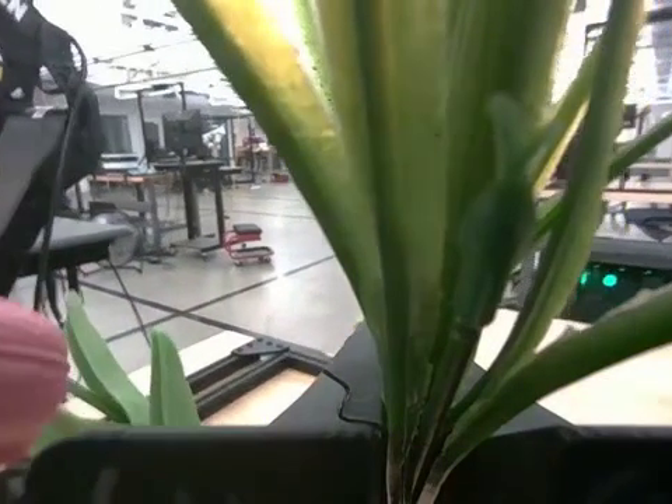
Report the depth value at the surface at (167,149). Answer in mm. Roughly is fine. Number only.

4578

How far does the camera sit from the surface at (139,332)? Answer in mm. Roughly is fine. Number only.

2894

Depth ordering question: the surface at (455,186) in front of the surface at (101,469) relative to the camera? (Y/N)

N

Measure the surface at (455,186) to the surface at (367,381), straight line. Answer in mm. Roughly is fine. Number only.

33

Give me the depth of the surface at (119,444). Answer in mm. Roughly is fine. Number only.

35

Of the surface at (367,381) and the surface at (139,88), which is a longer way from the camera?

surface at (139,88)

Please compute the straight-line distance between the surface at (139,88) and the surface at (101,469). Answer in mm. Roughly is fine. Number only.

5156

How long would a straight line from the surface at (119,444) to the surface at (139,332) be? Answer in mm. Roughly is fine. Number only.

3150

